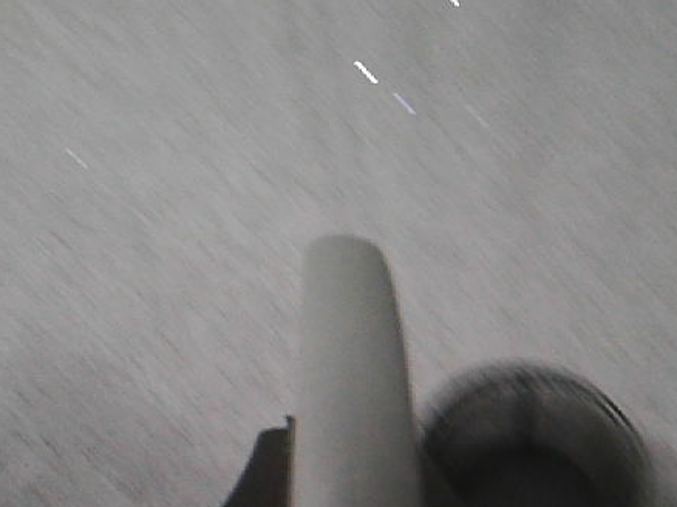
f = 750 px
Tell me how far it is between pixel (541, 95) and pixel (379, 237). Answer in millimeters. 154
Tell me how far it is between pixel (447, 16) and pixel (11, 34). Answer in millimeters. 387
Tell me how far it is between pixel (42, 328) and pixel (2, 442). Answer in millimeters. 78
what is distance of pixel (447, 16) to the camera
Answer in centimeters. 58.7
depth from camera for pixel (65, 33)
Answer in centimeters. 66.9
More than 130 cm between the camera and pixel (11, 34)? No
